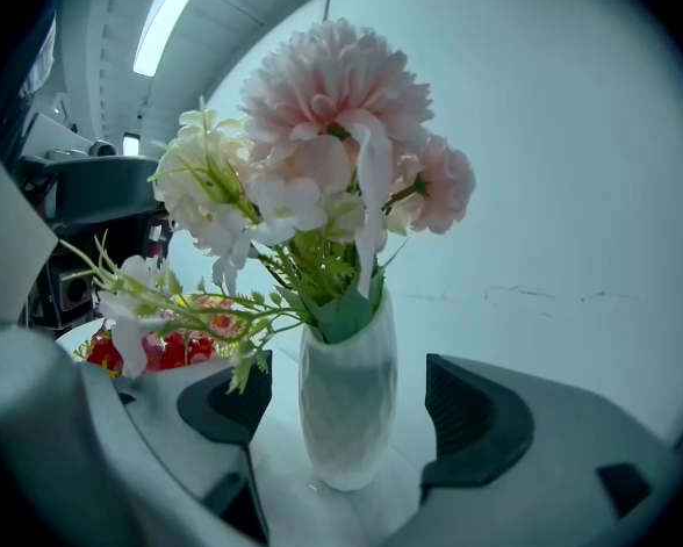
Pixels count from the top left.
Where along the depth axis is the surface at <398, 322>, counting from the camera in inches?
Around 9.0 inches.

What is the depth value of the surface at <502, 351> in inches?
Around 6.1 inches.

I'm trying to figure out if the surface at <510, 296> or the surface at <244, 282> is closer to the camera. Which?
The surface at <510, 296>.

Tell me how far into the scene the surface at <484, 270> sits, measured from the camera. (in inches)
Around 6.5 inches.

